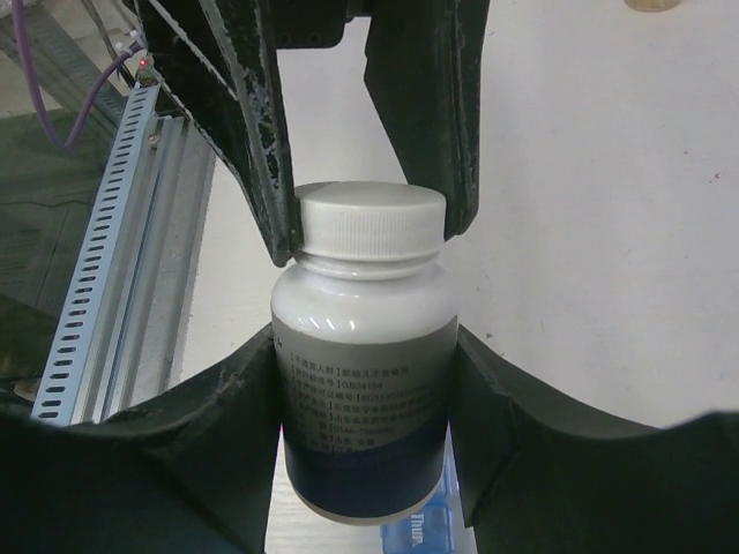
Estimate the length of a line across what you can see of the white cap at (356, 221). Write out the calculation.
Real span: about 3.3 cm
Opposite edges: (301, 221), (443, 221)
Span in pixels = 443 - 301 = 142 px
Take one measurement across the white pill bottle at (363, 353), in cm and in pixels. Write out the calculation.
Real span: about 4.5 cm
Opposite edges: (277, 353), (453, 353)
Span in pixels = 453 - 277 = 176 px
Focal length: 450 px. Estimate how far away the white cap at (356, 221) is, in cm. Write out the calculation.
Distance from the camera = focal length * real span / span in pixels = 450 * 3.3 / 142 = 10.5 cm
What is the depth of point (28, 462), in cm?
4.0
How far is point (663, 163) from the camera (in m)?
0.34
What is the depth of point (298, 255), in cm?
11.0
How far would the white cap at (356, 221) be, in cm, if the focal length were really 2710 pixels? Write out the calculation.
Distance from the camera = focal length * real span / span in pixels = 2710 * 3.3 / 142 = 63.0 cm
